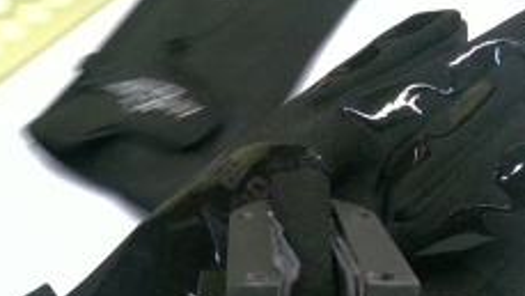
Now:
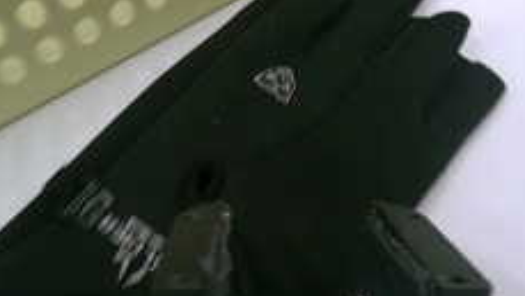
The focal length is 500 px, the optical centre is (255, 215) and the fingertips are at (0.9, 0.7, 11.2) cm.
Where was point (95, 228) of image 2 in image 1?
[115, 87]
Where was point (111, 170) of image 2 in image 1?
[123, 52]
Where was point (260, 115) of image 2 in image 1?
[209, 7]
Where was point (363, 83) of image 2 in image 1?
out of view
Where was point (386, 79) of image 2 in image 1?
out of view
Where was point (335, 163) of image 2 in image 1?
[260, 30]
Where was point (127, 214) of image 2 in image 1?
[137, 75]
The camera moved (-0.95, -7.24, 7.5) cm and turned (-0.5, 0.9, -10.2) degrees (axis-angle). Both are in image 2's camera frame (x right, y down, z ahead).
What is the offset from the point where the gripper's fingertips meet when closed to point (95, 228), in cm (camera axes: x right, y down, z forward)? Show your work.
Same point in image 1: (115, 87)
Lens distortion: small
With the camera's turn undone = (115, 87) rotated by (0.5, -0.9, 10.2) degrees = (132, 58)
Shift in y = 58 - 228 = -170 px
Pixels from centre = 58 - 215 = -157 px
Depth = (focal length × move down - pixels from centre × move ahead) / shift = (500 × (-7.24) - (-157) × 7.5) / (-170) = (-3620 - (-1177.5)) / (-170) = -2442.5 / (-170) = 14.4 cm
Right of the camera = (x - centre x) × depth / focal length = (95 - 255) × 14.4 / 500 = -4.6 cm
Down from the camera = (y - centre y) × depth / focal length = (228 - 215) × 14.4 / 500 = 0.4 cm
From the fingertips = (right, down, depth) - fingertips = (-4.6, 0.4, 14.4) - (0.9, 0.7, 11.2) = (-5.5, -0.3, 3.2) cm
Is that point where the fingertips would close? no
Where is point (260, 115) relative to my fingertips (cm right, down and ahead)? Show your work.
Same point in image 1: (209, 7)
Lens distortion: small
With the camera's turn undone = (209, 7) rotated by (0.5, -0.9, 10.2) degrees = (239, -4)
Shift in y = -4 - 115 = -119 px
Pixels from centre = -4 - 215 = -219 px
Depth = (focal length × move down - pixels from centre × move ahead) / shift = (500 × (-7.24) - (-219) × 7.5) / (-119) = (-3620 - (-1642.5)) / (-119) = -1977.5 / (-119) = 16.6 cm
Right of the camera = (x - centre x) × depth / focal length = (260 - 255) × 16.6 / 500 = 0.2 cm
Down from the camera = (y - centre y) × depth / focal length = (115 - 215) × 16.6 / 500 = -3.3 cm
From the fingertips = (right, down, depth) - fingertips = (0.2, -3.3, 16.6) - (0.9, 0.7, 11.2) = (-0.7, -4.0, 5.4) cm
Is that point where the fingertips would close? no
